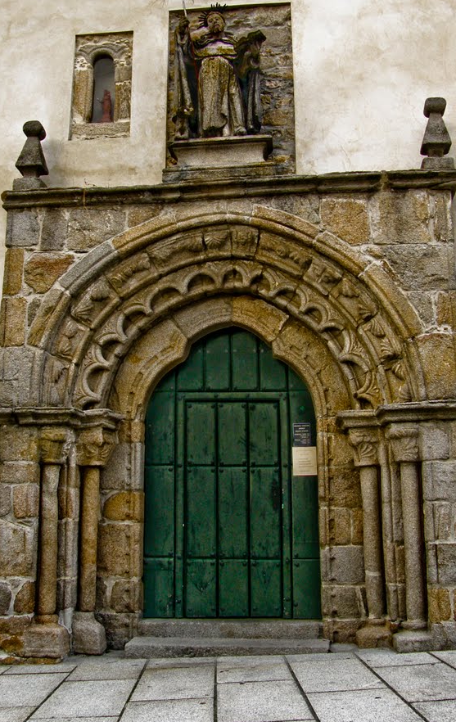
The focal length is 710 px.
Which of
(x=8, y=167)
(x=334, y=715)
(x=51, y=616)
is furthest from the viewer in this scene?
(x=8, y=167)

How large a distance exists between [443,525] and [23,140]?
4031 millimetres

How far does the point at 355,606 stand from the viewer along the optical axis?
4612 mm

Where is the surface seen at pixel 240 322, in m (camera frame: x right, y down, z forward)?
(0.09, -0.28, 5.06)

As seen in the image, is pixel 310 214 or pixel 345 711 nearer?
pixel 345 711

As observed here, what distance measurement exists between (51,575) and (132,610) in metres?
0.60

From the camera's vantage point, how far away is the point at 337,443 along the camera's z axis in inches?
190

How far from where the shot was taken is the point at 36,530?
4543 millimetres

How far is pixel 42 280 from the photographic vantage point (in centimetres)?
488

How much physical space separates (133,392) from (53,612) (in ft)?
4.90

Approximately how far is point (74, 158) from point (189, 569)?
308 centimetres

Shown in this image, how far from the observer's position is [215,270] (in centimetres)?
499

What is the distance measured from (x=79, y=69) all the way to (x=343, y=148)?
2.15 meters

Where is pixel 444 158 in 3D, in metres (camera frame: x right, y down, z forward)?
(1.48, -1.38, 4.81)

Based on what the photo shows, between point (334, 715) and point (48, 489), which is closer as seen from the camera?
point (334, 715)

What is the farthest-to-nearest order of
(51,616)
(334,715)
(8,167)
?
(8,167), (51,616), (334,715)

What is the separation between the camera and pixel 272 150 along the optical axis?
5.19m

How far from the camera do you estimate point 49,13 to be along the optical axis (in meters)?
5.55

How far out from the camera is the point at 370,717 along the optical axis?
3081mm

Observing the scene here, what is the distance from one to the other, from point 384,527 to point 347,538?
0.30 meters

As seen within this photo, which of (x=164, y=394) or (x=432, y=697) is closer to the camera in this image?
(x=432, y=697)

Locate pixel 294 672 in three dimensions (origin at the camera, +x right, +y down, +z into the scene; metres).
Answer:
(0.36, 1.67, 3.87)

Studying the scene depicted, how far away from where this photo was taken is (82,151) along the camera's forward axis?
5.31 metres
